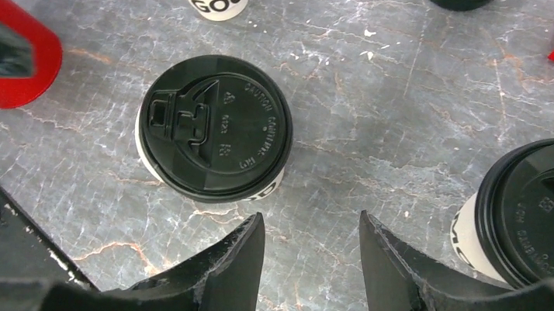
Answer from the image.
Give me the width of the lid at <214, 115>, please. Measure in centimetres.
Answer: roughly 8.5 centimetres
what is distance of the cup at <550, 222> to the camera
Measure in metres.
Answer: roughly 0.164 metres
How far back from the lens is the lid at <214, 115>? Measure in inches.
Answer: roughly 7.6 inches
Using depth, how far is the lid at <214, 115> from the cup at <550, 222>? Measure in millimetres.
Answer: roughly 186 millimetres
